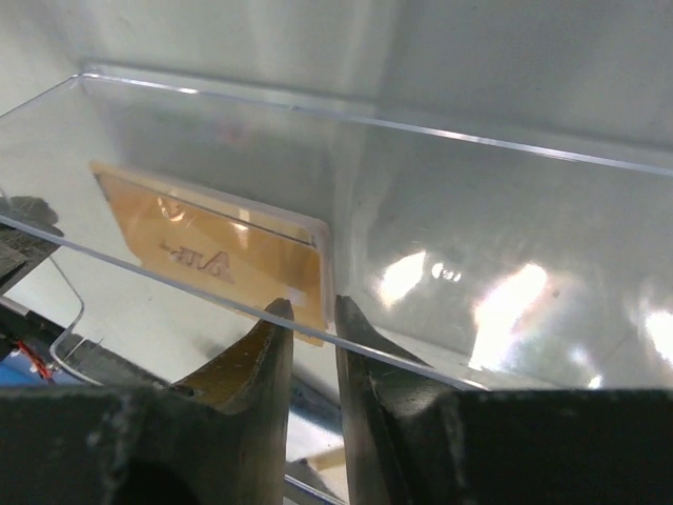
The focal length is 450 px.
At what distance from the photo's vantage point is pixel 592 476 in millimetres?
31

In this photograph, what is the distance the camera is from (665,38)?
79 mm

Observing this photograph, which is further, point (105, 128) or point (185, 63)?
point (105, 128)

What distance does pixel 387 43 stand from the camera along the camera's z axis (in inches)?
3.84

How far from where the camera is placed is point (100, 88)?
14.4 cm

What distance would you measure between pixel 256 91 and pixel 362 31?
0.116 ft

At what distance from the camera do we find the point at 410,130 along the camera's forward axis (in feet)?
0.361

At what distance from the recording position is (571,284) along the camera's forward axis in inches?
4.81

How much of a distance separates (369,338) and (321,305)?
1.86 inches

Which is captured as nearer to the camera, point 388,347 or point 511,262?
point 388,347

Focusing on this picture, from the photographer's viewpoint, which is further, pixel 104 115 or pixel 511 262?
pixel 104 115

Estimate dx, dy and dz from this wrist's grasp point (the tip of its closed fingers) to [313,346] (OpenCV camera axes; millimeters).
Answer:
(-3, 25, 56)

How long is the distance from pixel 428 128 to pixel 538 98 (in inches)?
0.96

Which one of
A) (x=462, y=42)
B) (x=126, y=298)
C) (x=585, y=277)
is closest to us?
(x=462, y=42)

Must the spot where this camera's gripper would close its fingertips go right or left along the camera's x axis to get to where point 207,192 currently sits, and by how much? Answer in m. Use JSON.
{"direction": "left", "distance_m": 0.036}

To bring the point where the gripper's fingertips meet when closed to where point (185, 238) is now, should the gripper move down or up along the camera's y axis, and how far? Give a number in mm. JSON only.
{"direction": "up", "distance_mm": 23}

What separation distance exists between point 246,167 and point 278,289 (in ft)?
0.139

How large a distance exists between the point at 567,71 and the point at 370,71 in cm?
4.0

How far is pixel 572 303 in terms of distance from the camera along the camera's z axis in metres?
0.126

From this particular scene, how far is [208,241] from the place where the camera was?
0.514ft

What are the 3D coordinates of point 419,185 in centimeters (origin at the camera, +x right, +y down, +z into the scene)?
(2.1, -1.8, 12.0)

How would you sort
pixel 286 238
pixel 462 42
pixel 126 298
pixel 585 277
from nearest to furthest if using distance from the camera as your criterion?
pixel 462 42, pixel 585 277, pixel 286 238, pixel 126 298

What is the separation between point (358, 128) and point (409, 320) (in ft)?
0.246

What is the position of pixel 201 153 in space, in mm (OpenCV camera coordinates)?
(-44, -33, 146)

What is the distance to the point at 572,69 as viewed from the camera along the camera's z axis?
0.087m

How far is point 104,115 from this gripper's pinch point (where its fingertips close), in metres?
0.098

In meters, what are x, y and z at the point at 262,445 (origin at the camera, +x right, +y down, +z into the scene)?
(-0.010, 0.027, 0.062)
